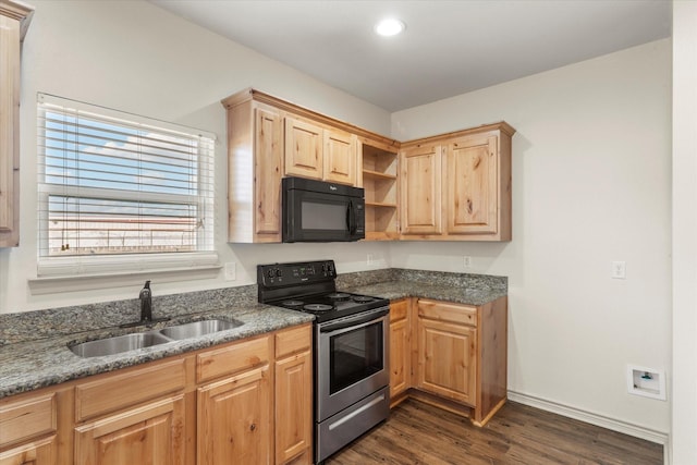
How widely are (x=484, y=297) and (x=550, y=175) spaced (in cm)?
114

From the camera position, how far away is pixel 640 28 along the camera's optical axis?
2338mm

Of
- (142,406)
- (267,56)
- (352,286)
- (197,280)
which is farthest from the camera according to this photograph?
(352,286)

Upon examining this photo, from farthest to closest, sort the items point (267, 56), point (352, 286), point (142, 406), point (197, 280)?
point (352, 286)
point (267, 56)
point (197, 280)
point (142, 406)

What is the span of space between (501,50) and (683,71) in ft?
3.78

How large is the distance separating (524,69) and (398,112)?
1.35 metres

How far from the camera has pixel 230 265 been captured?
8.10 feet

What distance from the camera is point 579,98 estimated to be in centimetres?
281

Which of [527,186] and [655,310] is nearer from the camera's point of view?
[655,310]

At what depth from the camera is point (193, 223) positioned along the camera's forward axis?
233 cm

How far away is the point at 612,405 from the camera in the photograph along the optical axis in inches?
104

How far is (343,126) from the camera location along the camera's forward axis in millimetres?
2891

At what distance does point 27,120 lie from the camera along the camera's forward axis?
5.63 ft

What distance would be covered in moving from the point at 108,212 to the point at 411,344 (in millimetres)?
2386

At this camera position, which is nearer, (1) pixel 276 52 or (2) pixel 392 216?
(1) pixel 276 52

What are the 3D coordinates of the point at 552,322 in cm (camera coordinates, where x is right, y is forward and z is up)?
(166, 292, -73)

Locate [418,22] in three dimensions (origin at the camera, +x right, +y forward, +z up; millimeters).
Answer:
(441, 2260, 1320)

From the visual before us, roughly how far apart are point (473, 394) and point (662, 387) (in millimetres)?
1251

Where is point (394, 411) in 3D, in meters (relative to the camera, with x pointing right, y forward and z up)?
(0.38, 2.93, -1.46)

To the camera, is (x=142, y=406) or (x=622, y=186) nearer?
(x=142, y=406)

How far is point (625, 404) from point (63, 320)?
3595mm

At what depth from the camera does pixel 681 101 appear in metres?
1.74

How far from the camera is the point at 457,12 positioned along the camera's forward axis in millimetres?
2158
